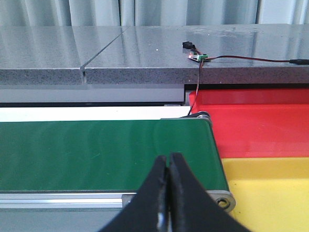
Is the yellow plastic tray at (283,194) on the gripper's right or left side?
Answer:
Right
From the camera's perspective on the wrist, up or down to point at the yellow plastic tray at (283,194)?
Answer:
Down
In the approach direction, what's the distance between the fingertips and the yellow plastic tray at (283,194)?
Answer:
18.6cm
